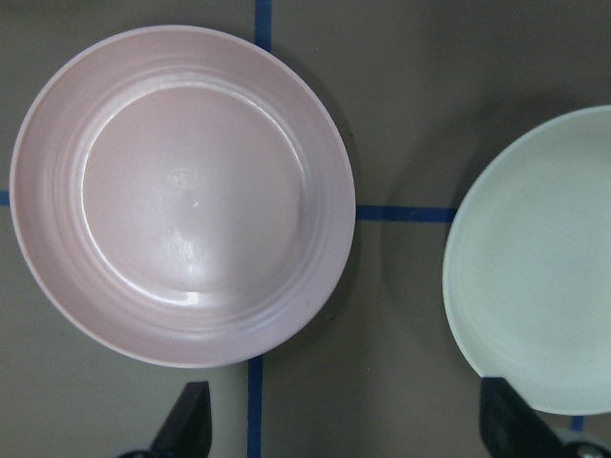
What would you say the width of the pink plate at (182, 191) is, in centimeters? approximately 20.5 centimeters
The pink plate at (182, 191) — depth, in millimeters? approximately 280 millimeters
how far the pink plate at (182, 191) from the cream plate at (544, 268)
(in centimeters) approximately 24.4 centimeters
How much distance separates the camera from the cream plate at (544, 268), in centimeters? approximately 29.7 centimeters
